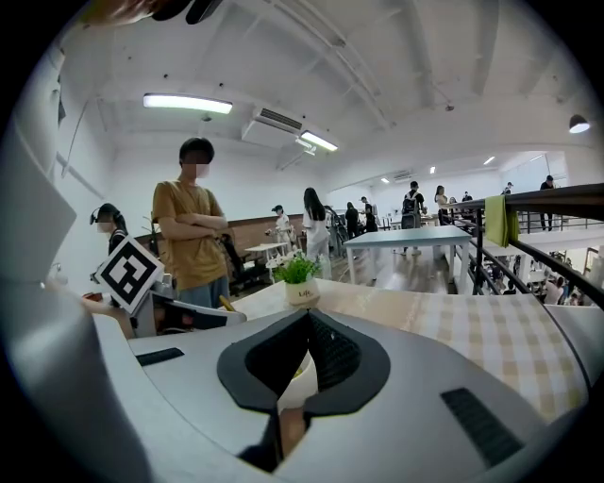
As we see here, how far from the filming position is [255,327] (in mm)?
78

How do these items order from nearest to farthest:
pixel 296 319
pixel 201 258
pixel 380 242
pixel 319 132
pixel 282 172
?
pixel 296 319, pixel 201 258, pixel 380 242, pixel 319 132, pixel 282 172

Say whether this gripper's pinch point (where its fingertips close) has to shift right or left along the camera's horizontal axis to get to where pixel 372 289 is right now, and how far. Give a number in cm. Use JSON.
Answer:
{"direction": "right", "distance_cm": 24.1}

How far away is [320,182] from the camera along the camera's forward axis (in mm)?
4342

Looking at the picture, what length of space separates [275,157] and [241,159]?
930mm

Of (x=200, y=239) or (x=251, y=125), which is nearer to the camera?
(x=200, y=239)

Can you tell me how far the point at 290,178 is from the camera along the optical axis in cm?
363.0

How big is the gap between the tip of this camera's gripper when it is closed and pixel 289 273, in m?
0.361

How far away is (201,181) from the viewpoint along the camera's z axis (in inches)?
87.43

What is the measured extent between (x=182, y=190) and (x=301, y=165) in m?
3.817

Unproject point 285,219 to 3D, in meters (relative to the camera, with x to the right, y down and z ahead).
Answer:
(-0.397, -0.425, 2.895)

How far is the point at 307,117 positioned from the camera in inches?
88.86

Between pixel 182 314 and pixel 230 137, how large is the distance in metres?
3.290

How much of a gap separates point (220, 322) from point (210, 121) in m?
3.047

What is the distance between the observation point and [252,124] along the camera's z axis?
1.797m

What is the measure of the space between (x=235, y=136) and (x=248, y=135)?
0.541 meters

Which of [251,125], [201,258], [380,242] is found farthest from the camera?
[251,125]

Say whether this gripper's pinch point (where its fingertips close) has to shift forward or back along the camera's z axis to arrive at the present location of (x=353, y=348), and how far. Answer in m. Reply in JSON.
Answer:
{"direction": "back", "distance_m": 0.046}

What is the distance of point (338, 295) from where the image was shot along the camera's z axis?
466 millimetres

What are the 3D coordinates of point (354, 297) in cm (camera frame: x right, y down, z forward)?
(16.1, 18.8, 43.3)

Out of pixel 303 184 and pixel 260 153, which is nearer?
pixel 260 153

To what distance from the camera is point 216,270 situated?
70.9 cm

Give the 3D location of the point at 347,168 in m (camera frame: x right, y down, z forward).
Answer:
(1.160, -1.939, 3.543)

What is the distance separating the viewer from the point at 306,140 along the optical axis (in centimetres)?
247.7

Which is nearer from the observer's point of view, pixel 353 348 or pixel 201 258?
pixel 353 348

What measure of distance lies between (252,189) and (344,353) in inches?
130.68

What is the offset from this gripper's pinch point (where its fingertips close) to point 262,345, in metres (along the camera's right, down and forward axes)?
(-0.015, 0.003, -0.043)
